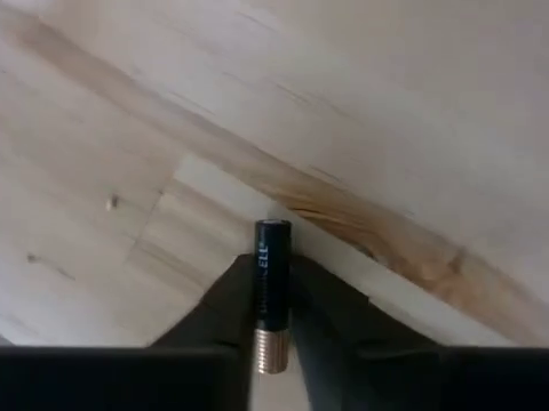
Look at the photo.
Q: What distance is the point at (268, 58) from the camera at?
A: 8.8 centimetres
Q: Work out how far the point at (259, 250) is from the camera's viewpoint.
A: 9.2 centimetres
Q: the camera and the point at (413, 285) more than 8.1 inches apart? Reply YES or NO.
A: NO
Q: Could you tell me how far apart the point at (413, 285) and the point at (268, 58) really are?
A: 6.6 centimetres
